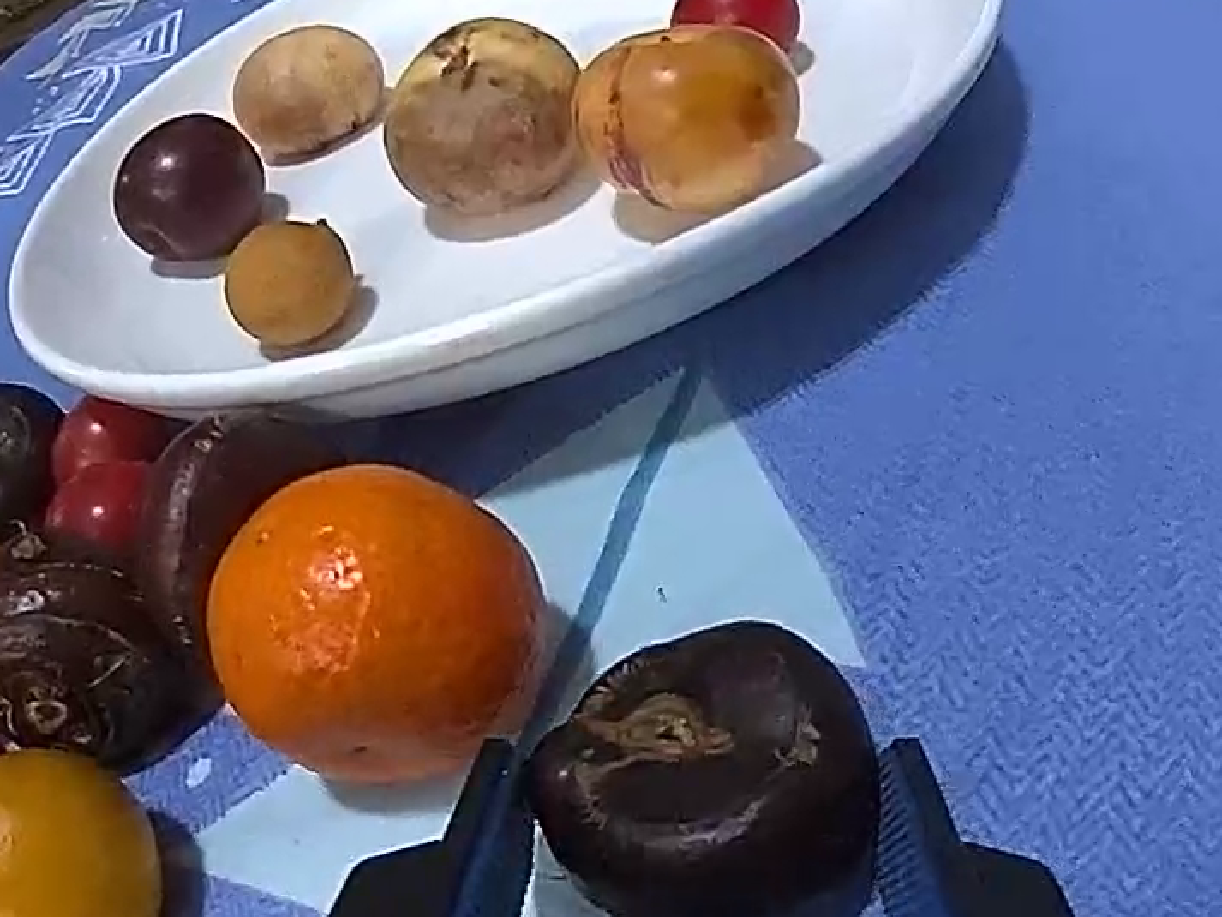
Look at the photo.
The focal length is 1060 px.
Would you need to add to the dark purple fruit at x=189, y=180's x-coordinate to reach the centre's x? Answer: yes
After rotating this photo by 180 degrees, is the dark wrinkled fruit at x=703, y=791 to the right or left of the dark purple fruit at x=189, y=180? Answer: left
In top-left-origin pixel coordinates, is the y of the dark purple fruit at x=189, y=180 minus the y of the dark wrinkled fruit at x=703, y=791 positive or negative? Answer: negative
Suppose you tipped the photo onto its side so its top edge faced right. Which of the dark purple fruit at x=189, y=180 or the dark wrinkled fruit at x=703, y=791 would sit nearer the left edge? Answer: the dark wrinkled fruit
